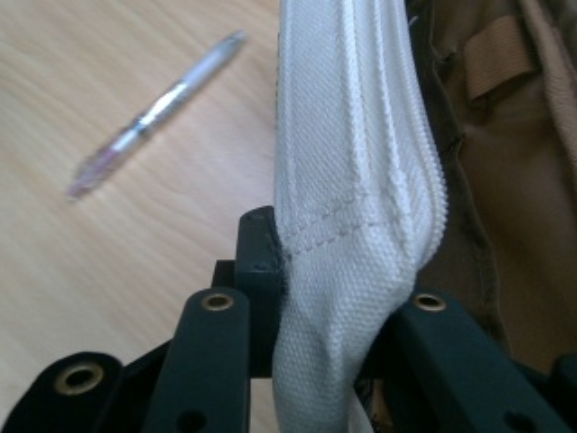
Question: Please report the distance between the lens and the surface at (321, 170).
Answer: 8.6 centimeters

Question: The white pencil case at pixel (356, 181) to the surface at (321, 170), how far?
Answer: 1.0 centimeters

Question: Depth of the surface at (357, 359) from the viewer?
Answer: 7.4 centimeters

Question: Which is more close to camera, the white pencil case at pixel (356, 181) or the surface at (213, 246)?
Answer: the white pencil case at pixel (356, 181)

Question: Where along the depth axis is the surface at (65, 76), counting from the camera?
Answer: 25.2 centimeters

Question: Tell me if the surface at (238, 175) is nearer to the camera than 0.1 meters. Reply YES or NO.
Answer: NO

